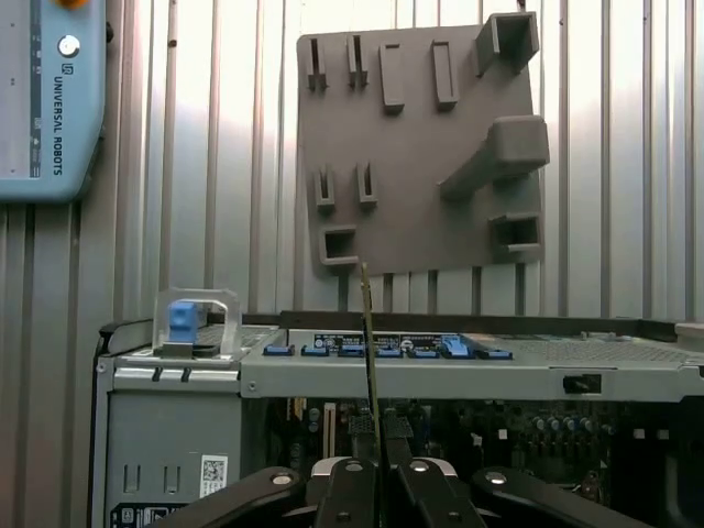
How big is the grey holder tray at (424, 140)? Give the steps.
Actual size ≈ 21.5 cm
Edges: (410, 30), (433, 269)
Apparent size = √((433 - 410)² + (269 - 30)²) = 240 px
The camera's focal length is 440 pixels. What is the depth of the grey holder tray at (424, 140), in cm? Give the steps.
Depth = focal length × actual size / apparent size = 440 × 21.5 / 240 = 39.4 cm
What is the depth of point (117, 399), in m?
0.215
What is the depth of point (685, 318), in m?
0.392
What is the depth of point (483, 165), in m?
0.272
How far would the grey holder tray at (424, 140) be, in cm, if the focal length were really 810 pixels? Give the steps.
Depth = focal length × actual size / apparent size = 810 × 21.5 / 240 = 72.6 cm
